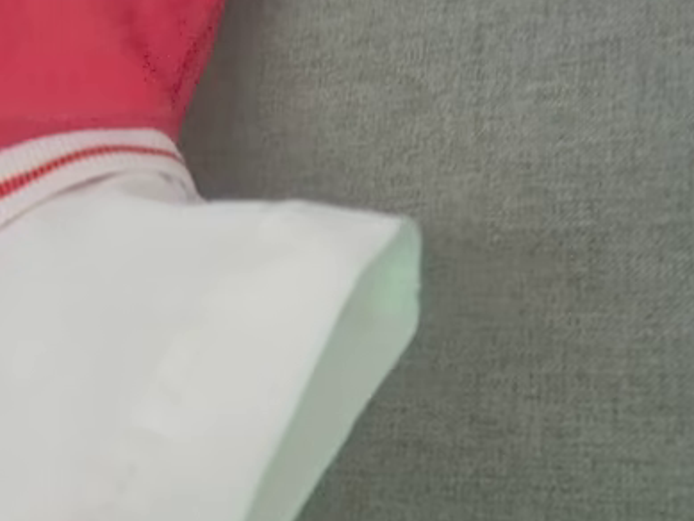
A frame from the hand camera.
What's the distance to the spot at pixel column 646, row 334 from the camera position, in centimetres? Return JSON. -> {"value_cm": 19.3}
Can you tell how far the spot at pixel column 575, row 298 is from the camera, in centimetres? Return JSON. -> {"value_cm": 19.9}
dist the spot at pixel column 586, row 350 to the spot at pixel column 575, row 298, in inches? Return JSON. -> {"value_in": 0.5}
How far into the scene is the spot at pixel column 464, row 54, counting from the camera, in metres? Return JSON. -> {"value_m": 0.231}
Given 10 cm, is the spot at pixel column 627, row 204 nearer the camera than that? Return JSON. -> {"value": false}
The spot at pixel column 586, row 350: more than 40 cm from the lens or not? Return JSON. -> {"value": false}
